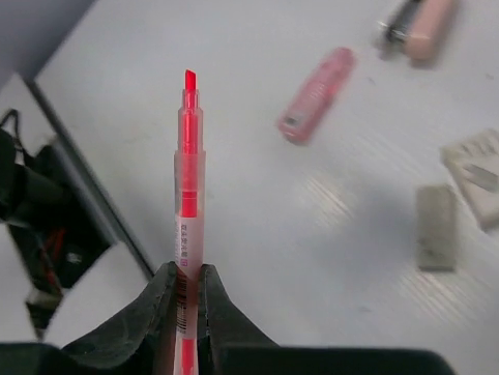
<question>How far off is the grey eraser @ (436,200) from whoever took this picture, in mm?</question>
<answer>257 millimeters</answer>
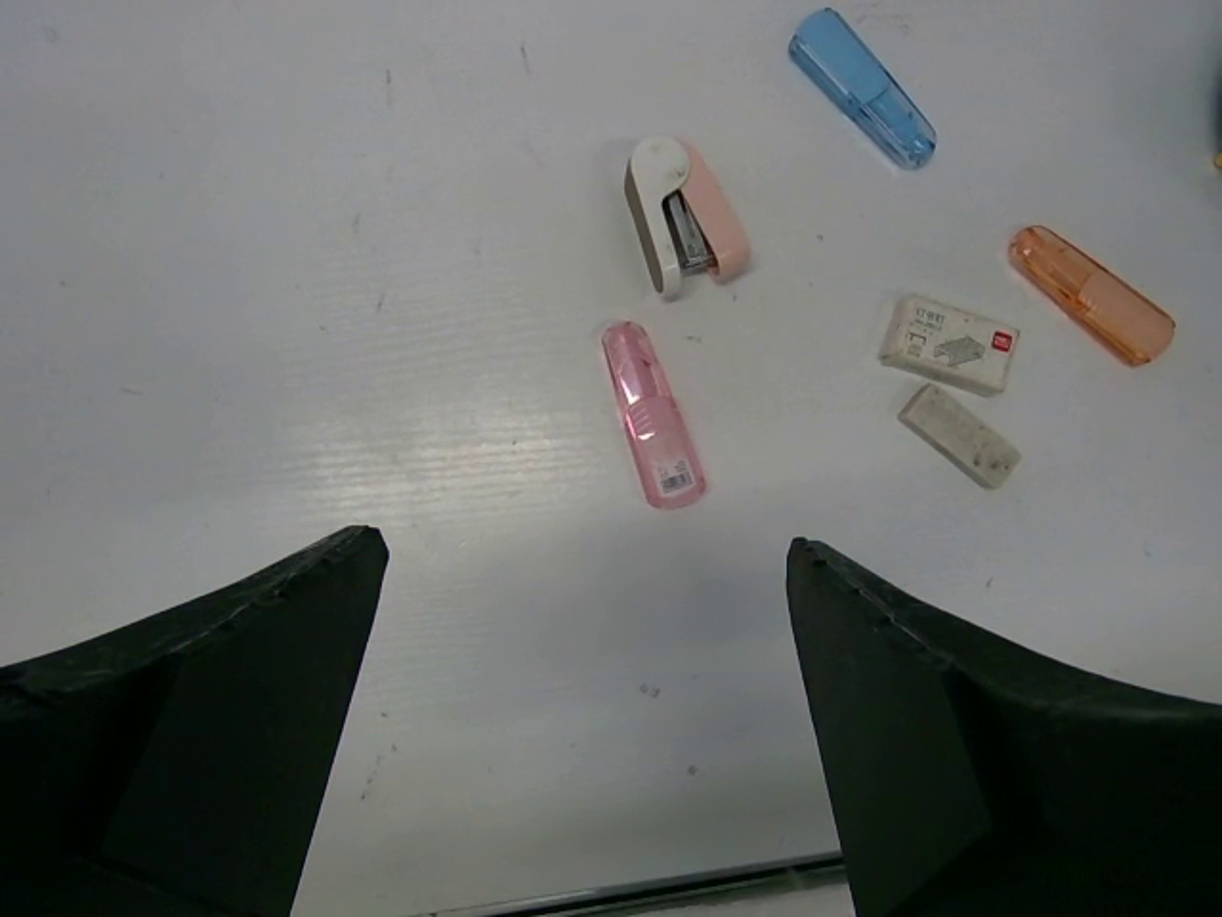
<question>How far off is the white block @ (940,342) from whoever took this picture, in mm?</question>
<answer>334 millimeters</answer>
